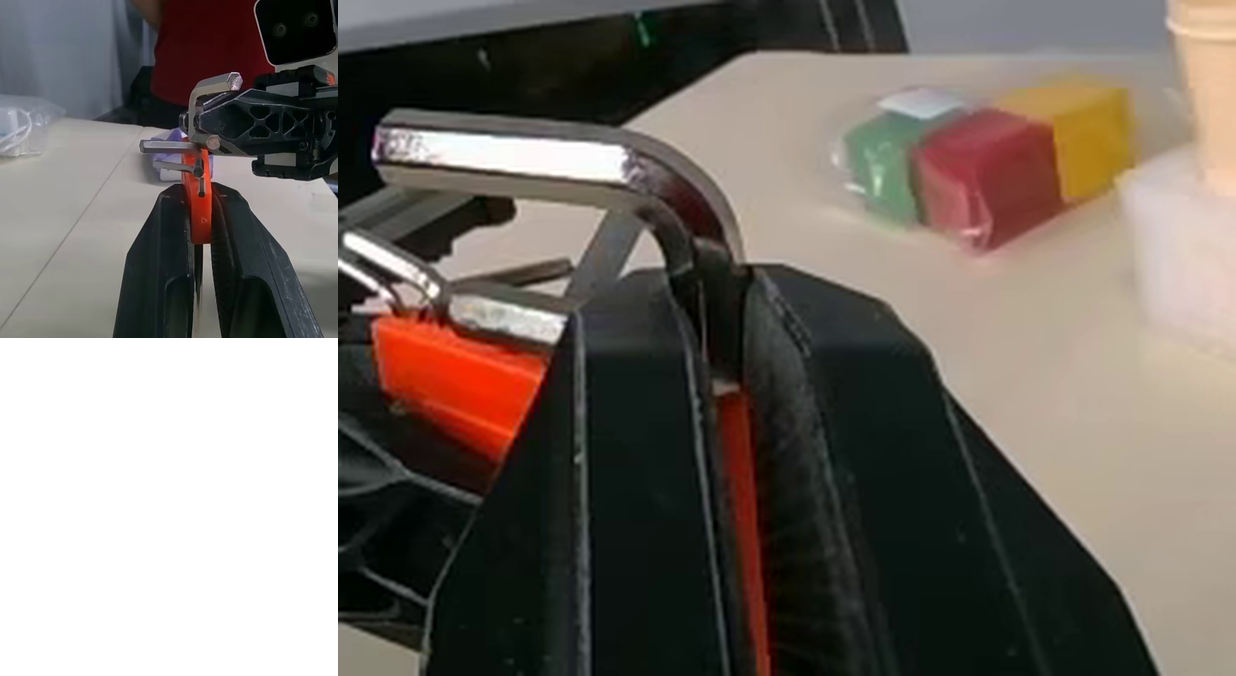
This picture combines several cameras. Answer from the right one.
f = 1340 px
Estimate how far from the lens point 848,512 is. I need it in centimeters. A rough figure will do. Roughly 7 cm
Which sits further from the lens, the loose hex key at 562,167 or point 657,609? The loose hex key at 562,167
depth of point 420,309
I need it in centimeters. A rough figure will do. Roughly 12 cm
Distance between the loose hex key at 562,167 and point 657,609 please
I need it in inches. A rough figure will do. Roughly 2 in
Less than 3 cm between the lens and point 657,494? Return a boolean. False
